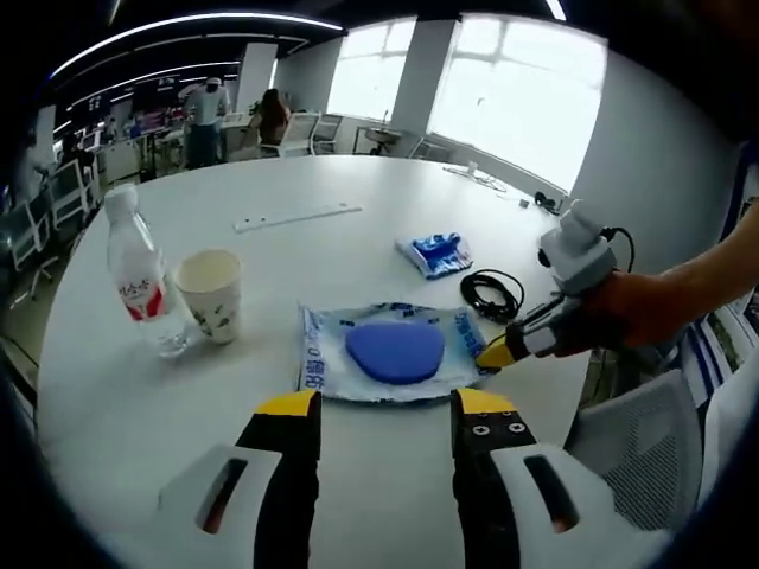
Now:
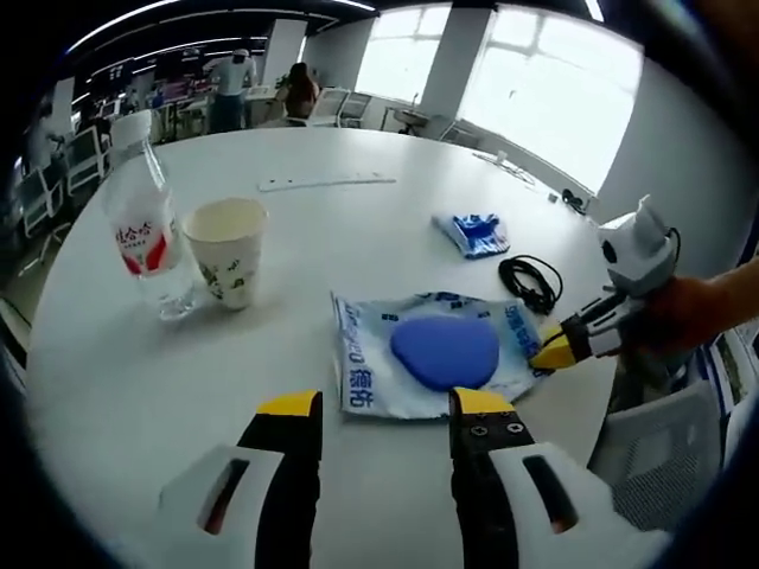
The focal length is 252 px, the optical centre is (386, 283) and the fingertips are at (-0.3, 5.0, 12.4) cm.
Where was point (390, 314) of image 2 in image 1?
[347, 321]
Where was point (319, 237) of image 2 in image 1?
[291, 273]
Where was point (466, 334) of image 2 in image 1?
[414, 337]
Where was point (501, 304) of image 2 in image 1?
[451, 312]
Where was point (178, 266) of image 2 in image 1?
[173, 311]
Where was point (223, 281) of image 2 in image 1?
[211, 321]
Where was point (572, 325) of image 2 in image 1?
[513, 327]
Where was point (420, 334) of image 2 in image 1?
[372, 337]
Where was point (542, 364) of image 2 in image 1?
[486, 363]
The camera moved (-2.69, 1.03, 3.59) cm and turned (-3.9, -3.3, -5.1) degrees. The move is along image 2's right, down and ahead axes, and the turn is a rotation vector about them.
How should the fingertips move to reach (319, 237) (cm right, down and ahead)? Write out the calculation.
Same point in image 1: (291, 273)
Lens distortion: too large to triangulate
Depth ≈ 30.0 cm
Right of the camera ≈ -8.3 cm
Down from the camera ≈ -5.6 cm
Offset = (right, down, depth) − fingertips = (-8.3, -5.6, 30.0) − (-0.3, 5.0, 12.4) = (-8.0, -10.6, 17.6) cm
Between the fingers? no
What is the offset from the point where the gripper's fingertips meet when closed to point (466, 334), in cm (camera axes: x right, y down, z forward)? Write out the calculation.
Same point in image 1: (414, 337)
Lens distortion: too large to triangulate
Depth ≈ 22.0 cm
Right of the camera ≈ 7.4 cm
Down from the camera ≈ 4.8 cm
Offset = (right, down, depth) − fingertips = (7.4, 4.8, 22.0) − (-0.3, 5.0, 12.4) = (7.7, -0.2, 9.6) cm
Between the fingers? no
